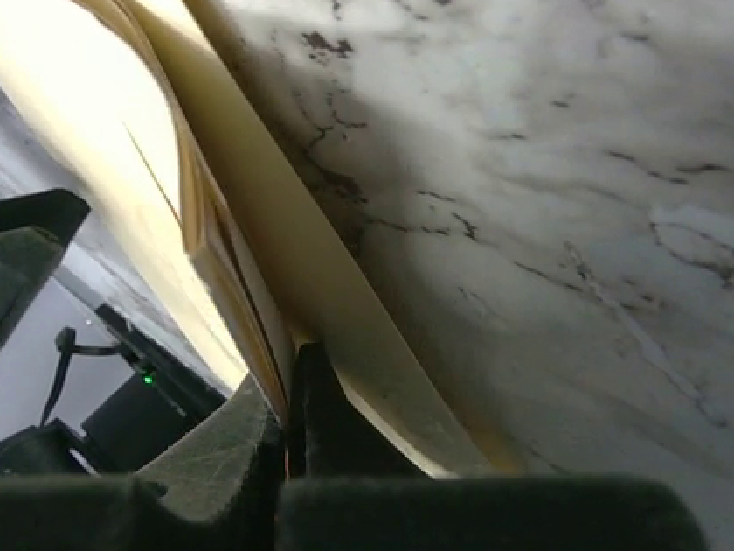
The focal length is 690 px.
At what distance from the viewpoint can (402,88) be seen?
65mm

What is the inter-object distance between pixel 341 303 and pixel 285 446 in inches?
1.05

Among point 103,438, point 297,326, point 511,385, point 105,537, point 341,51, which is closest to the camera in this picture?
point 105,537

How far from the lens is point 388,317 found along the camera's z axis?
4.18 inches

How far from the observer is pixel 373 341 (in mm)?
116

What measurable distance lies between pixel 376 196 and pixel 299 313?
4.6 centimetres

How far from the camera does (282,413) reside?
0.10 m

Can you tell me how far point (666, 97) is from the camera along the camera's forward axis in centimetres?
4.6

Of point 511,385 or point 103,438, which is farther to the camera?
point 103,438

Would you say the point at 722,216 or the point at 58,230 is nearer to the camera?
the point at 722,216

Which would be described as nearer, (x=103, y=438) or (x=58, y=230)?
(x=58, y=230)

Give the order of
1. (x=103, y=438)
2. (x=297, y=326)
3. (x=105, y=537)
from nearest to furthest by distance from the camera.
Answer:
(x=105, y=537) → (x=297, y=326) → (x=103, y=438)

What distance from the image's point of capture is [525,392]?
9.5 centimetres

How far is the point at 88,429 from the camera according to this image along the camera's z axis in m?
0.42

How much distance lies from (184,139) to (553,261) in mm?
53

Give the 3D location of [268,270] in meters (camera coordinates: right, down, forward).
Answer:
(-0.017, -0.001, 0.117)

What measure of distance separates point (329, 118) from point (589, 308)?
35 mm

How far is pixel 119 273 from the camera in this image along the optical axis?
0.31 meters

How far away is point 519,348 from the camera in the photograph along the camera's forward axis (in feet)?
0.28

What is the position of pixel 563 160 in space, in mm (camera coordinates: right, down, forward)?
(16, -9, 57)

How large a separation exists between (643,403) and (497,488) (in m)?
0.05

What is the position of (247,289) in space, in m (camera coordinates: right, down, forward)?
(-0.019, 0.002, 0.106)
